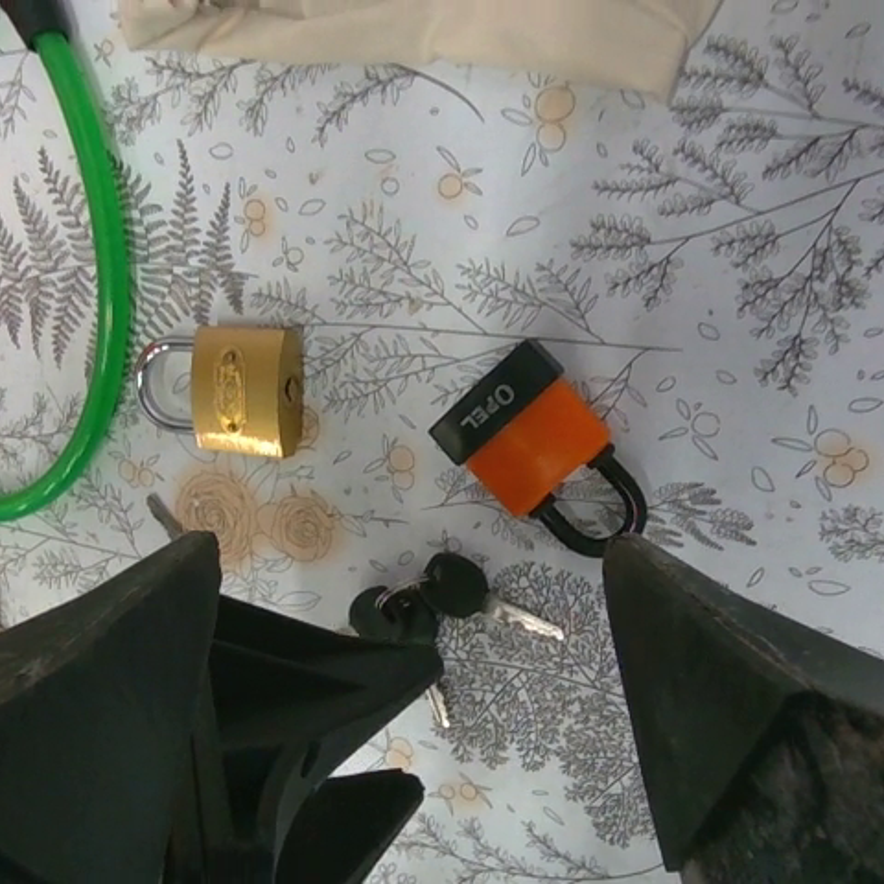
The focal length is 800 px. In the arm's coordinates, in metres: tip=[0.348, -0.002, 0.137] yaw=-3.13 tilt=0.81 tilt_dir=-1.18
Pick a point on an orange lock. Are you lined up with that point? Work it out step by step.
Orange lock: pixel (520, 428)
Spot straight below the gripper: (548, 462)
Gap right in the picture ≈ -0.009 m
Gap up in the picture ≈ 0.011 m
Picture right, in the arm's axes = (cos(yaw), sin(yaw)) = (cos(-3.13), sin(-3.13)) = (-1.000, -0.012)
Picture up, in the arm's axes = (-sin(yaw), cos(yaw)) = (0.012, -1.000)
Move = gap right × picture right + gap up × picture up = -0.009 × (-1.000, -0.012) + 0.011 × (0.012, -1.000) = (0.009, -0.011) m
Goal = tip + move = (0.348, -0.002) + (0.009, -0.011) = (0.357, -0.013) m
Distance to move = √(0.009² + (-0.011)²) = 0.014 m
Lined up (within 0.02 m)? 0.014 < 0.02, so yes
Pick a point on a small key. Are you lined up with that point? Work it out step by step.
Small key: pixel (455, 588)
Spot straight below the gripper: (548, 462)
Gap right in the picture ≈ -0.037 m
Gap up in the picture ≈ -0.050 m
Picture right, in the arm's axes = (cos(yaw), sin(yaw)) = (cos(-3.13), sin(-3.13)) = (-1.000, -0.012)
Picture up, in the arm's axes = (-sin(yaw), cos(yaw)) = (0.012, -1.000)
Move = gap right × picture right + gap up × picture up = -0.037 × (-1.000, -0.012) + (-0.050) × (0.012, -1.000) = (0.036, 0.050) m
Goal = tip + move = (0.348, -0.002) + (0.036, 0.050) = (0.384, 0.048) m
Distance to move = √(0.036² + 0.050²) = 0.062 m
Lined up (within 0.02 m)? 0.062 ≥ 0.02, so no
